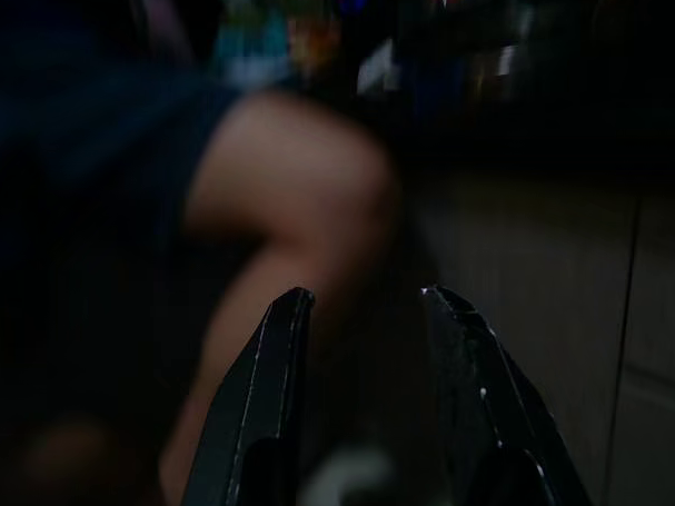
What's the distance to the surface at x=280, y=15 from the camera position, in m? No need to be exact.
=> Around 0.87 meters
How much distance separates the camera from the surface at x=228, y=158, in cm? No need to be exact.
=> Around 38 centimeters
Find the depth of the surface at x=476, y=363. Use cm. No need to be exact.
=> Around 8 centimeters
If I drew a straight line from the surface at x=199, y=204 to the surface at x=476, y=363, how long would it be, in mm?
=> Around 366 millimeters
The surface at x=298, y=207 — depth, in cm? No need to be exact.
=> Around 37 centimeters
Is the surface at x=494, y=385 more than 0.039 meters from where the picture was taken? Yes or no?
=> Yes
